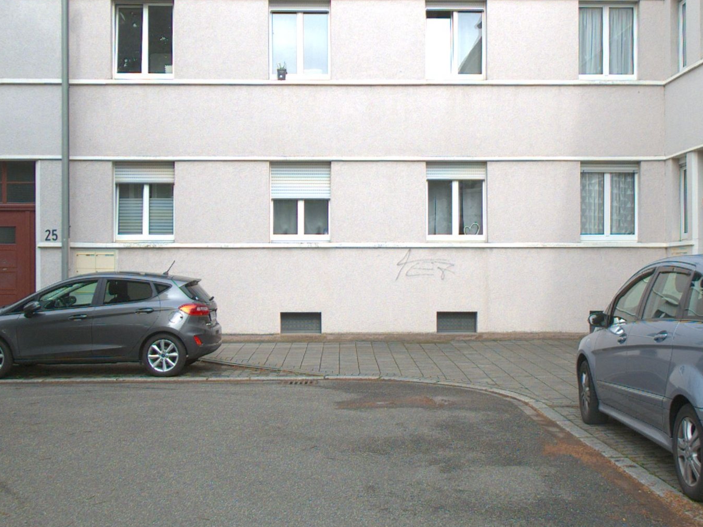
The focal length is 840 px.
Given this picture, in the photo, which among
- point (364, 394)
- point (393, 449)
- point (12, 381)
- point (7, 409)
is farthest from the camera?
point (12, 381)

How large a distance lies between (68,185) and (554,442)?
37.6ft

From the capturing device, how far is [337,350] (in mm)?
14871

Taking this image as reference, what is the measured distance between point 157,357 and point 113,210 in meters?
5.01

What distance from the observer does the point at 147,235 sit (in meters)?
16.4

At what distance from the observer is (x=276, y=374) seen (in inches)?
481

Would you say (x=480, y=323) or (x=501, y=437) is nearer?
(x=501, y=437)

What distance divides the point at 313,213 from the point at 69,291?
5.06 m

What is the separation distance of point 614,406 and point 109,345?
24.1 ft

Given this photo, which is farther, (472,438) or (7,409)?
(7,409)

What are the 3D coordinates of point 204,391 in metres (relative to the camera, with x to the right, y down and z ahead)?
(-1.85, 1.53, 10.54)

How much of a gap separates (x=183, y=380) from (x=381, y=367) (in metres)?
2.94

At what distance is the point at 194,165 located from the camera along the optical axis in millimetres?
16196

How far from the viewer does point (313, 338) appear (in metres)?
16.2

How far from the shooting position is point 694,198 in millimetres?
15754

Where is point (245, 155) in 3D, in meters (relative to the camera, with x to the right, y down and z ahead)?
(-2.04, -1.99, 16.21)

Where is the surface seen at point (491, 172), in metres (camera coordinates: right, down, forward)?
(2.72, -1.69, 16.32)

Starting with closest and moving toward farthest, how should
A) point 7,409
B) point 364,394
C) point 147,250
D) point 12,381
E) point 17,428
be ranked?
point 17,428
point 7,409
point 364,394
point 12,381
point 147,250

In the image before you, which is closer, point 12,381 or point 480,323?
point 12,381

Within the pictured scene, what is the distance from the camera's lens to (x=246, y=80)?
16.2 meters

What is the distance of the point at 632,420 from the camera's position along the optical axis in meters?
7.18

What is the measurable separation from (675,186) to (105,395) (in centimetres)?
1126

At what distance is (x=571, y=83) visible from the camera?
16.3 m
